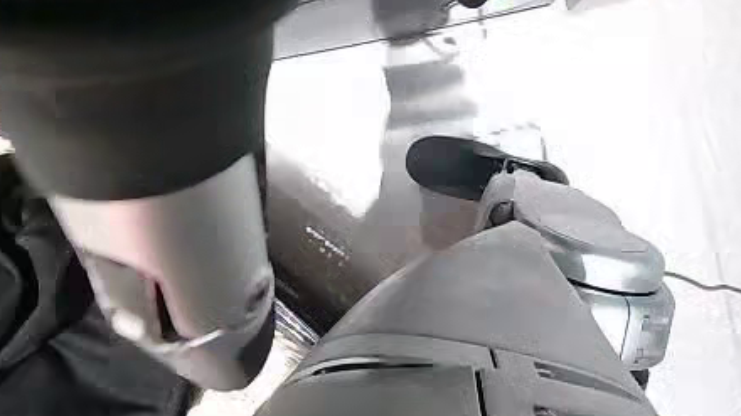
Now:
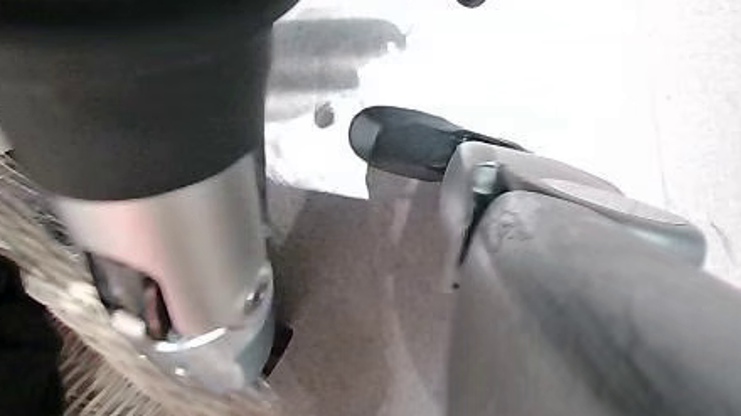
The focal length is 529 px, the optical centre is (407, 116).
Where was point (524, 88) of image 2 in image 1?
[560, 111]
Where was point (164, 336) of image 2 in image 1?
on the gripper
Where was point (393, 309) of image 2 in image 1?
hidden
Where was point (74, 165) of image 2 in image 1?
on the gripper
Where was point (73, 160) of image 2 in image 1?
on the gripper
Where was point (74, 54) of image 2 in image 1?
on the gripper
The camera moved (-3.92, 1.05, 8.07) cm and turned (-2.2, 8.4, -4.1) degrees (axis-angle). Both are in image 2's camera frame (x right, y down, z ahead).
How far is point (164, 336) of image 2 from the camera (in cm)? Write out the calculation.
Same point in image 1: it moves with the camera, so can't triangulate
Depth ~ 10.9 cm
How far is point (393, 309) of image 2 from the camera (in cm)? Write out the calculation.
Same point in image 1: hidden, so can't triangulate
Depth ~ 57.9 cm
